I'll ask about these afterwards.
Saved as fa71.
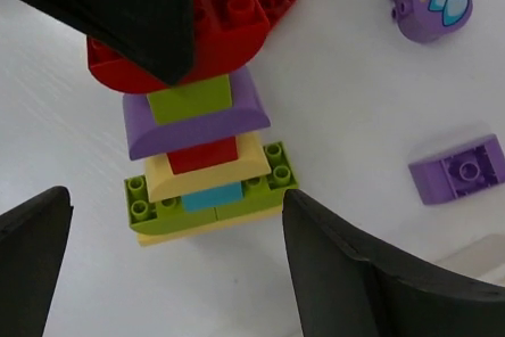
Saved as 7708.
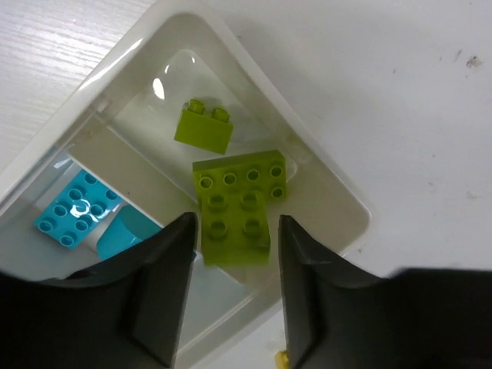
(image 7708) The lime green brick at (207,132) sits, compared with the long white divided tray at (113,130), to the right in the photo.
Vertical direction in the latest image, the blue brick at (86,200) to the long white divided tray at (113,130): up.
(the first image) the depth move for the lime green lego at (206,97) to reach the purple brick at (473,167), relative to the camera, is farther
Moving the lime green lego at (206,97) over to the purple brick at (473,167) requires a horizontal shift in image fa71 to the right.
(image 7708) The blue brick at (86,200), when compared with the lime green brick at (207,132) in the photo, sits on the left.
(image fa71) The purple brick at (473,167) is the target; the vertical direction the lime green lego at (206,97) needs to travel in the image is down.
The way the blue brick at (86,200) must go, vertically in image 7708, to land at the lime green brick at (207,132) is up.
